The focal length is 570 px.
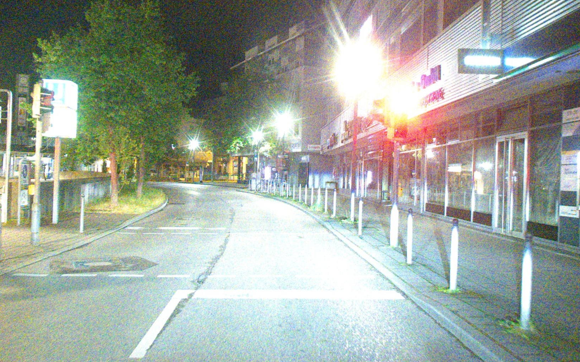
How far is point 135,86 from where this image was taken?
2056cm

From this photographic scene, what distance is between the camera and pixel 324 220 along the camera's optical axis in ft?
58.0

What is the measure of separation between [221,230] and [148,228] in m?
2.15

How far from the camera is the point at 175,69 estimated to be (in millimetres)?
27151

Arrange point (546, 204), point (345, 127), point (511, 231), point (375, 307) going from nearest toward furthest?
point (375, 307)
point (546, 204)
point (511, 231)
point (345, 127)

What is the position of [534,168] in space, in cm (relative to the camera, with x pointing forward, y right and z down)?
(1352, 575, -28)

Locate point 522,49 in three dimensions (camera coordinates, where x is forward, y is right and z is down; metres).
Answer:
(10.32, 4.19, -2.25)

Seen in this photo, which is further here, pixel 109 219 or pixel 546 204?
pixel 109 219

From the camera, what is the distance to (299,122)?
54.5 m

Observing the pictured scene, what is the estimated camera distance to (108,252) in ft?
36.9

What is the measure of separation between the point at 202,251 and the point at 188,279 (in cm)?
313

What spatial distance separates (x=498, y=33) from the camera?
39.1ft

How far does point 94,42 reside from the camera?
1909 centimetres

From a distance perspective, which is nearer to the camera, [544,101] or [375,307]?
[375,307]

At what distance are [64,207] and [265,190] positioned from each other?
23234 mm

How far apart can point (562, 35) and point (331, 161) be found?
4613cm

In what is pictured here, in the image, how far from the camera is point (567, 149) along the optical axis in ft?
38.9

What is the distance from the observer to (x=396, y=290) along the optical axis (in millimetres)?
7622

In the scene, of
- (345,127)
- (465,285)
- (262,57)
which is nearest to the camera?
(465,285)

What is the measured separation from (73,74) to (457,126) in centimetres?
1359

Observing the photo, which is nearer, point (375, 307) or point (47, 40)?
point (375, 307)

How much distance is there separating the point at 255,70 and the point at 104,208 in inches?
1437

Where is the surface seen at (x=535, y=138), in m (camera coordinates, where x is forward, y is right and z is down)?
(13.46, 5.74, -0.94)
